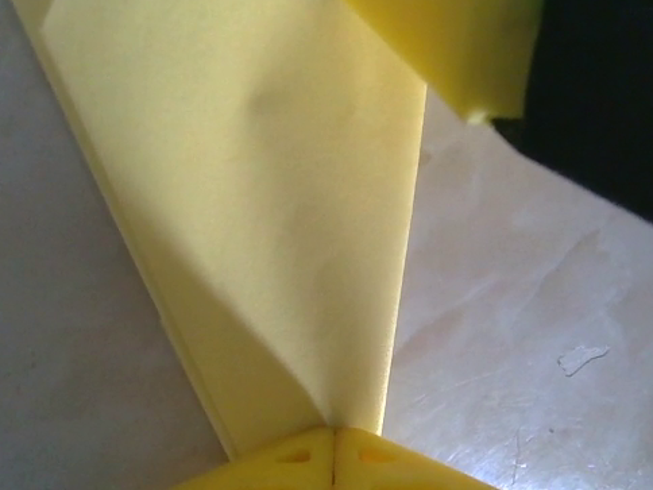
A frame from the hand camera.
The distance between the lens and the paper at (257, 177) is 7.2 centimetres.
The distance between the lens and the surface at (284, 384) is 8.4 centimetres.
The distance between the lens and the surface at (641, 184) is 4.1 centimetres.
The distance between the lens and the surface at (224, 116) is 6.8 centimetres.
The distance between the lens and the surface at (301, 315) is 8.2 centimetres.
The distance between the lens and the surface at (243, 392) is 8.1 centimetres.
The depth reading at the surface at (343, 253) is 8.2 centimetres.
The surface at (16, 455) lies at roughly 6.8 centimetres from the camera.
